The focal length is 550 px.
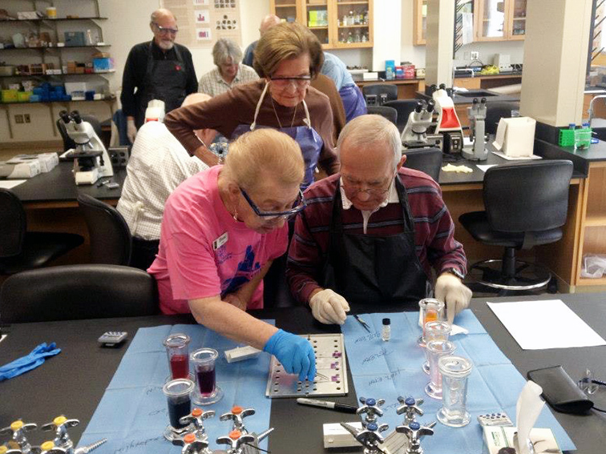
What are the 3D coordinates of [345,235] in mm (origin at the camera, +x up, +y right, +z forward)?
(-25, 132, 1720)

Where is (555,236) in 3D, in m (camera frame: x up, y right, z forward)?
(-0.05, 1.35, 2.91)

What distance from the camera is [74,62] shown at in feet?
24.7

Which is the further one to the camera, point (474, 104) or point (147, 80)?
point (147, 80)

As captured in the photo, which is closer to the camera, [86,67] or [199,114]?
[199,114]

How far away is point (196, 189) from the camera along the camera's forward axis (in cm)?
145

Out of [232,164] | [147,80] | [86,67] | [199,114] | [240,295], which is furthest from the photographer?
[86,67]

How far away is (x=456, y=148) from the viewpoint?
3540 millimetres

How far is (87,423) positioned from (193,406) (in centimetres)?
21

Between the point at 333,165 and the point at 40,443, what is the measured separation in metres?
1.69

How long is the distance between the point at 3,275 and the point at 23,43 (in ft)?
18.1

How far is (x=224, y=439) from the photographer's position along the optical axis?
97 centimetres

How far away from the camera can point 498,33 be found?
7.45 metres

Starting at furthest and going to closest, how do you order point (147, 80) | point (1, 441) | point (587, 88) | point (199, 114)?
point (587, 88)
point (147, 80)
point (199, 114)
point (1, 441)

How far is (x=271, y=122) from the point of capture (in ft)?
7.77

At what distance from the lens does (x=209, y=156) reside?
8.28ft

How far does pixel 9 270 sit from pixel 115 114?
2525 mm

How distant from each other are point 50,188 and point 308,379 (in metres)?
2.41

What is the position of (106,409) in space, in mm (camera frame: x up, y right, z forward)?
(-390, -419, 1187)

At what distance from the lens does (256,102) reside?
7.68 feet

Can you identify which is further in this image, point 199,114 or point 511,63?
point 511,63

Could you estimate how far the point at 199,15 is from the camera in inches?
282

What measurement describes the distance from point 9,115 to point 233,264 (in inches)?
301
